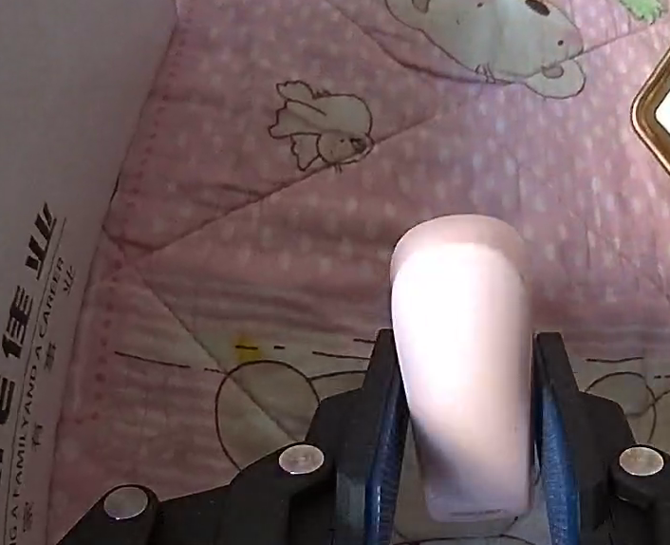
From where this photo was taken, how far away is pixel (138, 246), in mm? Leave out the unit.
171
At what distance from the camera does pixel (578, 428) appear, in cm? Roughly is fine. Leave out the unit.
9
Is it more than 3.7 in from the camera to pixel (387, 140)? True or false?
true
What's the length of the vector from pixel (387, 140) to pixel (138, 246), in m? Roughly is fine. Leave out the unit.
0.09
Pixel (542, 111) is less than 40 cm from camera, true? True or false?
true
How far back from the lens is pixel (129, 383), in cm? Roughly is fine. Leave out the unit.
16
